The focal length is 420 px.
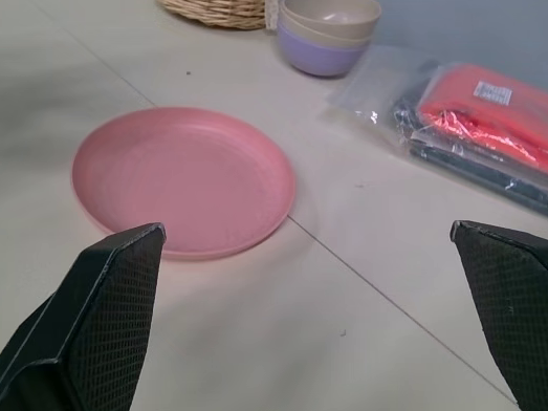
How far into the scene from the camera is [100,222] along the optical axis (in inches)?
12.75

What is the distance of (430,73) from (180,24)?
38.4 cm

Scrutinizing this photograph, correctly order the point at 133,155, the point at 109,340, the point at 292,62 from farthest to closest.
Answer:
1. the point at 292,62
2. the point at 133,155
3. the point at 109,340

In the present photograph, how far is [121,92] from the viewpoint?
48.5cm

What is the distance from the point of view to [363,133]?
1.775 feet

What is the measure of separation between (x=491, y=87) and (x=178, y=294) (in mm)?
491

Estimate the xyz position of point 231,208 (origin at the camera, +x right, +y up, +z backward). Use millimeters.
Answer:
(-40, -2, -382)

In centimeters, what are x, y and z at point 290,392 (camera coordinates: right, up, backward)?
(1.1, -12.4, -27.3)

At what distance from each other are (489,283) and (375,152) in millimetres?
438

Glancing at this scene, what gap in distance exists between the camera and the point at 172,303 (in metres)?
0.298

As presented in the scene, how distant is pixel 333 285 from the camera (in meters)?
0.347

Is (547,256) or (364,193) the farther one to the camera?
(364,193)

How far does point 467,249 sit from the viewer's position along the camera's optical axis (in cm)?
10.0

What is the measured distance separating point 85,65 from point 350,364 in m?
0.467

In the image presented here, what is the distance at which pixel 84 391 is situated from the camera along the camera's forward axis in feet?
0.193

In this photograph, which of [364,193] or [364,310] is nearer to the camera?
[364,310]

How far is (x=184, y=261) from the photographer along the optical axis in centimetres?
32.5

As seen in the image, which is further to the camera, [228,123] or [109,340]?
[228,123]

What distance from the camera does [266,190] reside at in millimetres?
406

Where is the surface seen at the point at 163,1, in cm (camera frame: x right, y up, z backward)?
(-17.0, 31.6, -63.2)

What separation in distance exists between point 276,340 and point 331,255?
10.2 centimetres

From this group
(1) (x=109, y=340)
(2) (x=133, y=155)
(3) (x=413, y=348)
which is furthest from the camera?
(2) (x=133, y=155)

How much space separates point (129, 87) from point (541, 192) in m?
0.490
